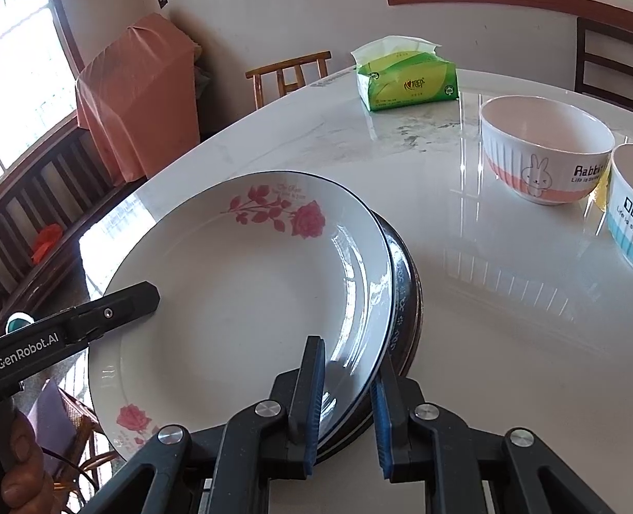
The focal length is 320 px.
Looking through the camera, the spot at [458, 409] is about 13 cm away.
Relative to the camera, the spot at [542, 184] sits at a depth of 18 cm.
The estimated distance from the spot at [503, 458] to the spot at [462, 196] is 22 cm.
